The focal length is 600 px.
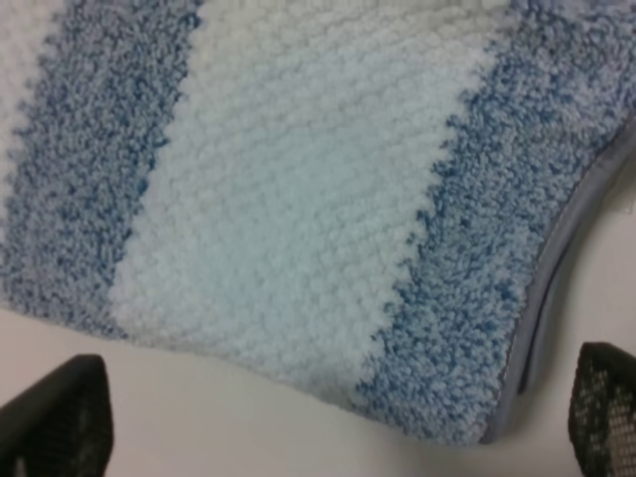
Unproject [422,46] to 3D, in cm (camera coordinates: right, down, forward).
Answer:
(3.2, -6.1, 19.2)

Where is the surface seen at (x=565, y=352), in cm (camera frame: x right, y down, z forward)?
(9.3, 4.2, 23.1)

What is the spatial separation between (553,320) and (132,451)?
17.9cm

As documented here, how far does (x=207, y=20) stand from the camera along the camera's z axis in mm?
198

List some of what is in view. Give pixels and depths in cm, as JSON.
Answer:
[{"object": "thin grey hem", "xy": [552, 288], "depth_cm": 20.3}]

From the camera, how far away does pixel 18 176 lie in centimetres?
21.2

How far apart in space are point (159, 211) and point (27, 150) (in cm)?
5.1

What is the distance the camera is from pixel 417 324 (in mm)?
196

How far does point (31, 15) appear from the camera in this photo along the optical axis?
0.21 meters

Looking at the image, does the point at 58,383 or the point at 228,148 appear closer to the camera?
the point at 58,383

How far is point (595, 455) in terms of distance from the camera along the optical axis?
0.11 metres

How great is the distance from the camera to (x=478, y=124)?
191 mm

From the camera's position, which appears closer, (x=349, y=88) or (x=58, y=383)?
(x=58, y=383)

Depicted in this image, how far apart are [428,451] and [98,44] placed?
0.637 feet

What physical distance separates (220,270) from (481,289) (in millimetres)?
86

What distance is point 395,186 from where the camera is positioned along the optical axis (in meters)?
0.20

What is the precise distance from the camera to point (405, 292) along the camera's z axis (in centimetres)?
19.7
